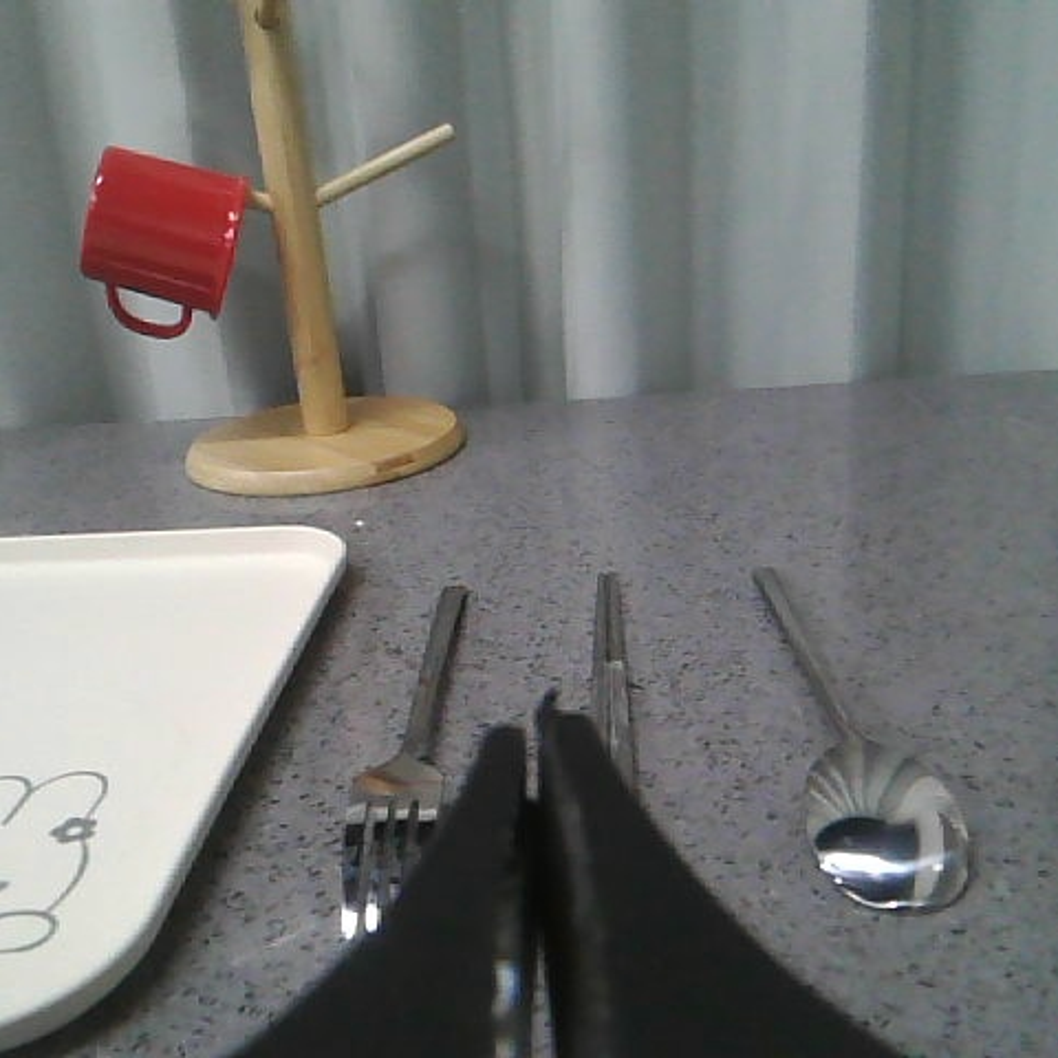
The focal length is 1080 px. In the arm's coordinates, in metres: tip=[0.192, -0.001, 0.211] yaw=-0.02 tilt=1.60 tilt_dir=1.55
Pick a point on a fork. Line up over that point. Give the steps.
Fork: pixel (397, 794)
Going straight down, the gripper lands: below the image
Error right in the image ≈ -0.043 m
Error up in the image ≈ 0.133 m
Image right, in the arm's axes = (cos(yaw), sin(yaw)) = (cos(-0.02), sin(-0.02)) = (1.000, -0.020)
Image up, in the arm's axes = (-sin(yaw), cos(yaw)) = (0.020, 1.000)
Move = error right * image right + error up * image up = -0.043 * (1.000, -0.020) + 0.133 * (0.020, 1.000) = (-0.040, 0.134) m
Goal = tip + move = (0.192, -0.001) + (-0.040, 0.134) = (0.152, 0.133) m
Length of the move = sqrt((-0.040)^2 + 0.134^2) = 0.140 m
Already lined up (within 0.02 m)? 0.140 >= 0.02, so no
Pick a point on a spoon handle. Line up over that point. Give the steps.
Spoon handle: pixel (770, 583)
Going straight down, the gripper lands: below the image
Error right in the image ≈ 0.079 m
Error up in the image ≈ 0.273 m
Image right, in the arm's axes = (cos(yaw), sin(yaw)) = (cos(-0.02), sin(-0.02)) = (1.000, -0.020)
Image up, in the arm's axes = (-sin(yaw), cos(yaw)) = (0.020, 1.000)
Move = error right * image right + error up * image up = 0.079 * (1.000, -0.020) + 0.273 * (0.020, 1.000) = (0.084, 0.271) m
Goal = tip + move = (0.192, -0.001) + (0.084, 0.271) = (0.276, 0.270) m
Length of the move = sqrt(0.084^2 + 0.271^2) = 0.284 m
Already lined up (within 0.02 m)? 0.284 >= 0.02, so no
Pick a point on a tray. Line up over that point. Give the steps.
Tray: pixel (49, 704)
Going straight down, the gripper lands: below the image
Error right in the image ≈ -0.166 m
Error up in the image ≈ 0.212 m
Image right, in the arm's axes = (cos(yaw), sin(yaw)) = (cos(-0.02), sin(-0.02)) = (1.000, -0.020)
Image up, in the arm's axes = (-sin(yaw), cos(yaw)) = (0.020, 1.000)
Move = error right * image right + error up * image up = -0.166 * (1.000, -0.020) + 0.212 * (0.020, 1.000) = (-0.162, 0.215) m
Goal = tip + move = (0.192, -0.001) + (-0.162, 0.215) = (0.030, 0.214) m
Length of the move = sqrt((-0.162)^2 + 0.215^2) = 0.269 m
Already lined up (within 0.02 m)? 0.269 >= 0.02, so no
